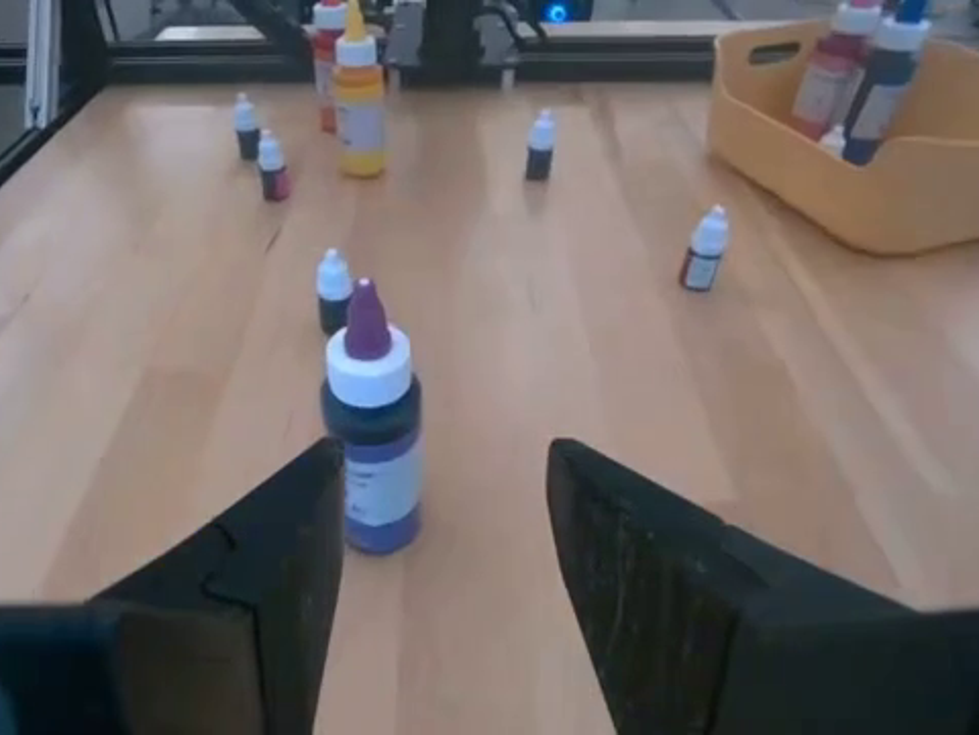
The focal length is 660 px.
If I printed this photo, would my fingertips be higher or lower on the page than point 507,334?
lower
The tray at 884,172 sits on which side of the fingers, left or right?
right
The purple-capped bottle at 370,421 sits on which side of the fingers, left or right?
left
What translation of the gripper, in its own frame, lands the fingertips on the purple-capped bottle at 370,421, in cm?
left: 1.8 cm / down: 3.6 cm / forward: 9.6 cm
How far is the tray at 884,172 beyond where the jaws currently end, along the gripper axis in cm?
27.4 cm
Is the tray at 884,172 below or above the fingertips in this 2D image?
above
